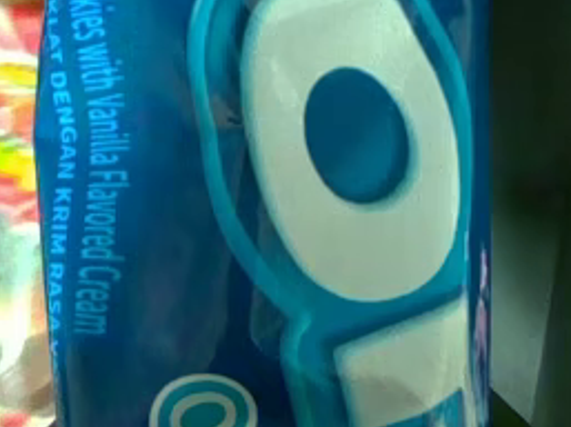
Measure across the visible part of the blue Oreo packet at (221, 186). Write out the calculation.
Physical size ≈ 4.2 cm
Edge pixels: (41, 186), (487, 186)
Size in the image = 487 - 41 = 446 px
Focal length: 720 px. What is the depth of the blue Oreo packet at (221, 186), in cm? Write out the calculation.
Depth = focal length × physical size / size in the image = 720 × 4.2 / 446 = 6.8 cm
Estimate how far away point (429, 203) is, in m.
0.07
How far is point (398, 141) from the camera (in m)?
0.07
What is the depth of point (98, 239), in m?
0.06
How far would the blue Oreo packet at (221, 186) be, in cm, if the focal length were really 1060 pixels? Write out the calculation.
Depth = focal length × physical size / size in the image = 1060 × 4.2 / 446 = 10.0 cm
